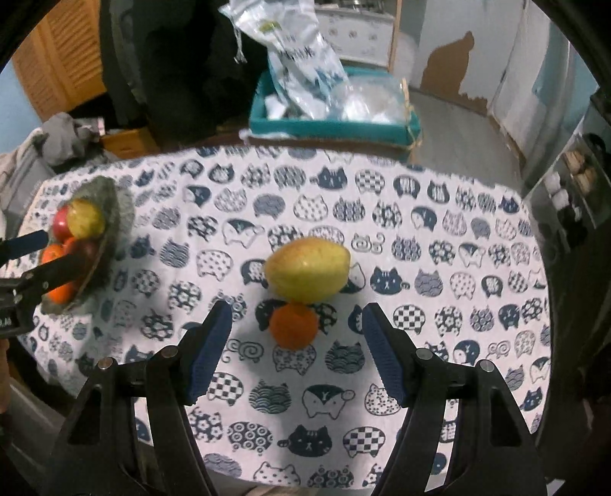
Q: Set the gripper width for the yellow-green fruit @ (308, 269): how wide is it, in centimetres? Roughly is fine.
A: Looks like 8cm.
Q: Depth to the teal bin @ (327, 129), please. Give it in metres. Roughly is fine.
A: Its depth is about 0.41m.
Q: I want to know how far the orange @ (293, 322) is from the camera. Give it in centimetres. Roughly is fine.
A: The camera is 20cm from the orange @ (293, 322).
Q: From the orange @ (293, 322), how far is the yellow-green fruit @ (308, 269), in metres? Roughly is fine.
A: About 0.05m apart.
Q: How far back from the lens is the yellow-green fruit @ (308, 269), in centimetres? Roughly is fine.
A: 20cm from the camera.
